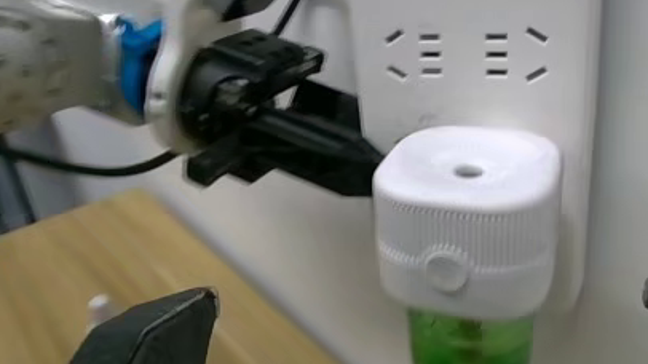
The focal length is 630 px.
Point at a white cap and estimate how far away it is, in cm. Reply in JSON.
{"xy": [466, 198], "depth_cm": 19.6}
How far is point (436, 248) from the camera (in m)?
0.204
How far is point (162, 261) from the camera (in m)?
0.602
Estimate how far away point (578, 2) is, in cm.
19.9
